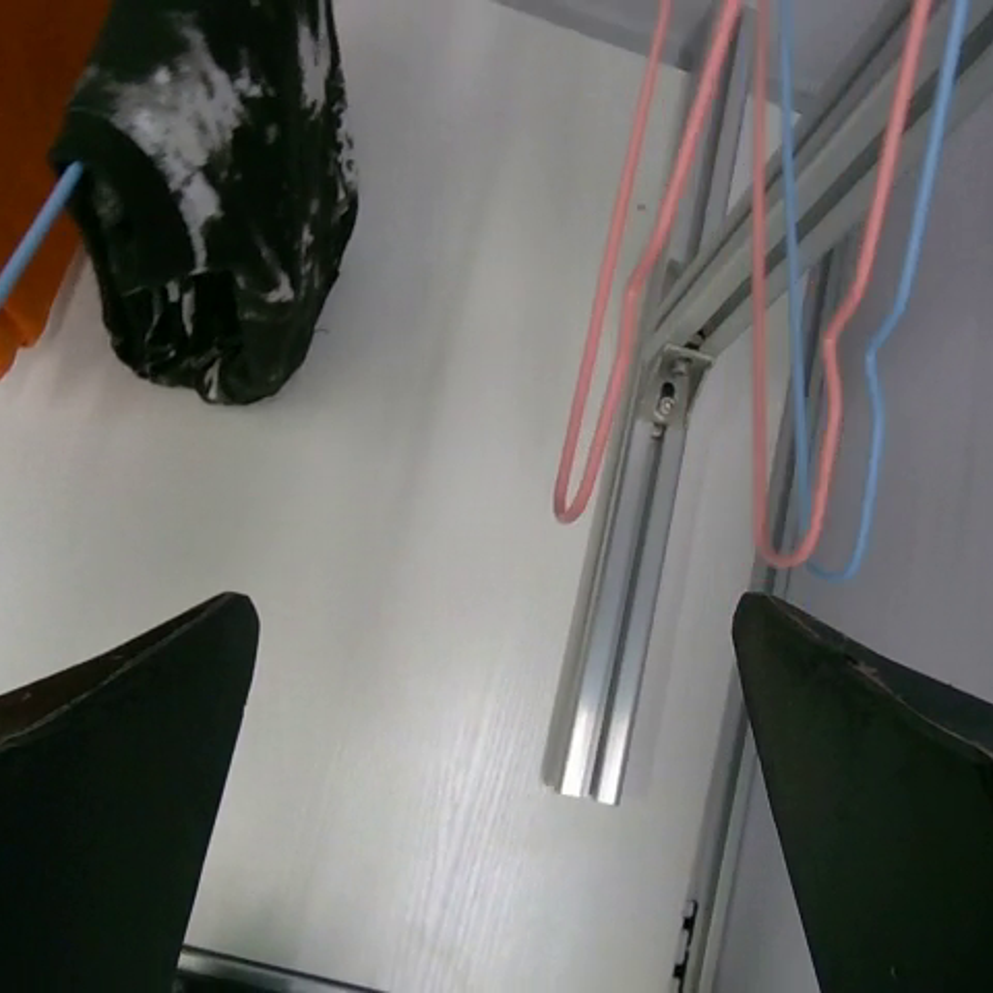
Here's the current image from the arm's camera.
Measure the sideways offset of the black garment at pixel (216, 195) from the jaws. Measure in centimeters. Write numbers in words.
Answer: Left: ten centimetres
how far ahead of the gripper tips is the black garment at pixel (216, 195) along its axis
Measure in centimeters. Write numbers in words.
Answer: Eighteen centimetres
